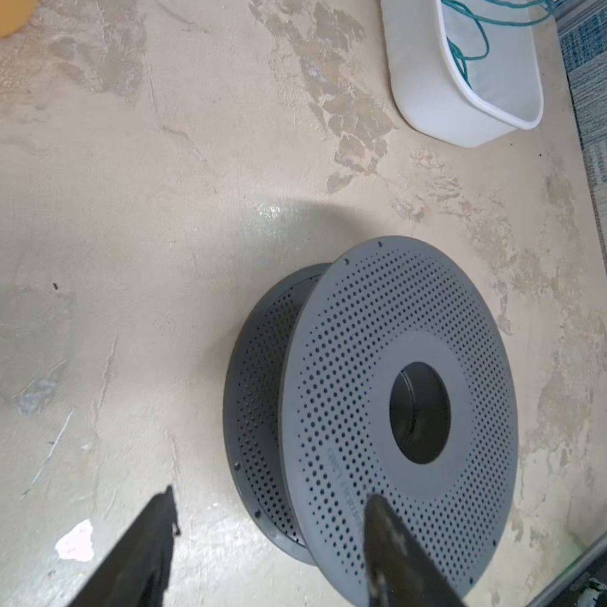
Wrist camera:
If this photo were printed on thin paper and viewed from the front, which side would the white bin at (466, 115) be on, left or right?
right
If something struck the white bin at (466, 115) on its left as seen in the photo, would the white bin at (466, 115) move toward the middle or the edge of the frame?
the edge
